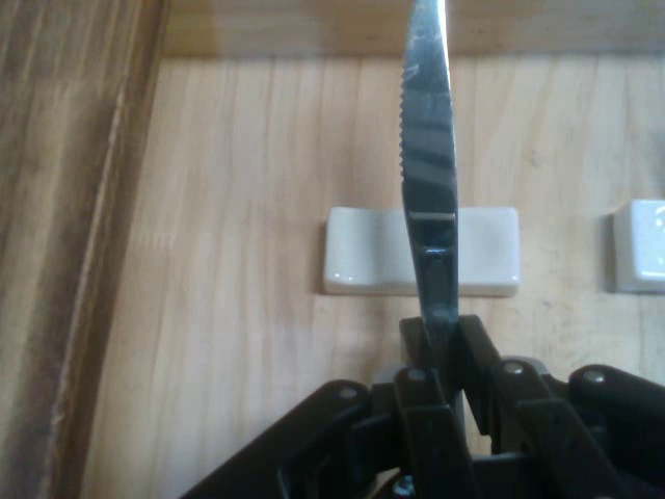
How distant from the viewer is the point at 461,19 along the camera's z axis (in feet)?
0.84

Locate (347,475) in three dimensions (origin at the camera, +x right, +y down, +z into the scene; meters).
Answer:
(0.003, 0.045, 0.126)

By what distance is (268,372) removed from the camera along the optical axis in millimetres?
240

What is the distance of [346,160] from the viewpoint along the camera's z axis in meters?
0.27

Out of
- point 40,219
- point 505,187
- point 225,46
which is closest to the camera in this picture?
point 40,219

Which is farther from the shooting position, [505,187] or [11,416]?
[505,187]

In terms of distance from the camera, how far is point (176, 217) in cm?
26.6

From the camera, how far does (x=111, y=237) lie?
15.8 centimetres

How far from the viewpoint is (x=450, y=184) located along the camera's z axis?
17.0cm

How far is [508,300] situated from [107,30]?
0.17 metres

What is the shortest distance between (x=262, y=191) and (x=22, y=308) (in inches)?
5.14

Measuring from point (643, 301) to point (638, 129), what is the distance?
7.2 cm

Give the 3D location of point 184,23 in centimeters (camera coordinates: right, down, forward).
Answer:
(-6.3, -9.5, 26.7)

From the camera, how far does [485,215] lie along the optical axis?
23.6cm

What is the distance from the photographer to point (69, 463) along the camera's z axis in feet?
0.47

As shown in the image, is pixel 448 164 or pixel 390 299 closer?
pixel 448 164

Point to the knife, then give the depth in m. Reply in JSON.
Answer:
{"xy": [428, 165], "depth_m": 0.169}

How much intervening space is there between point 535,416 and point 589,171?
168 millimetres
